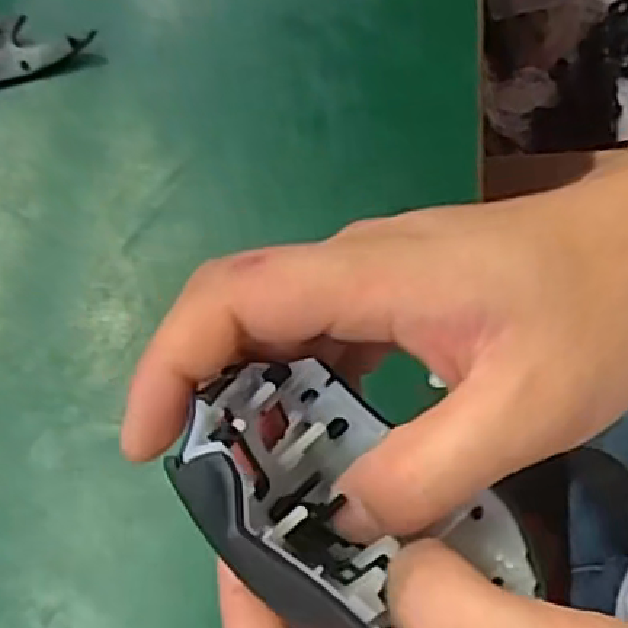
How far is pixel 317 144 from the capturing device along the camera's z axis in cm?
43.1

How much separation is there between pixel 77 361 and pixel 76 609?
0.108 m

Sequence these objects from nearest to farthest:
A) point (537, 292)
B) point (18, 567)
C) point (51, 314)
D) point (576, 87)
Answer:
point (537, 292), point (18, 567), point (51, 314), point (576, 87)

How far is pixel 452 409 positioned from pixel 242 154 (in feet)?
0.800

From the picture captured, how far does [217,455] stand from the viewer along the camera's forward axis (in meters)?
0.200

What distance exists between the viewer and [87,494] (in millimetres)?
356

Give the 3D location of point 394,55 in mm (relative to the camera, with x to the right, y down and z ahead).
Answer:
(42, -132, 453)

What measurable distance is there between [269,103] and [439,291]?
0.823 feet

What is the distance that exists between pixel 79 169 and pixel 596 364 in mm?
294

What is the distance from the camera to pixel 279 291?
0.707ft

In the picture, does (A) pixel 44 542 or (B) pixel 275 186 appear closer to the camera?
(A) pixel 44 542

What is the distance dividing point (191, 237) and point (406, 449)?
0.217 metres

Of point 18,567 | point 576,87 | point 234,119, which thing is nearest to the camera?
point 18,567

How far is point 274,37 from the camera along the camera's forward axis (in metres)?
0.455

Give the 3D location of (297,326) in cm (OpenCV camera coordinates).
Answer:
(-0.4, 0.3, 21.9)

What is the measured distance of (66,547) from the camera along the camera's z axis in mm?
348

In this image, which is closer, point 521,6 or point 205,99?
point 205,99

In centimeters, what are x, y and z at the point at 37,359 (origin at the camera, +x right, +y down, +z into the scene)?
(-12.3, 2.1, 38.3)

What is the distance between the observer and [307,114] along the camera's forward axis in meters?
0.434

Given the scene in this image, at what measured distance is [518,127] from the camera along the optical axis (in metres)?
0.891

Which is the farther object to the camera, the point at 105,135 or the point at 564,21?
the point at 564,21

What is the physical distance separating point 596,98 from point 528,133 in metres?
0.098

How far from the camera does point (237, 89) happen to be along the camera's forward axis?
1.451ft
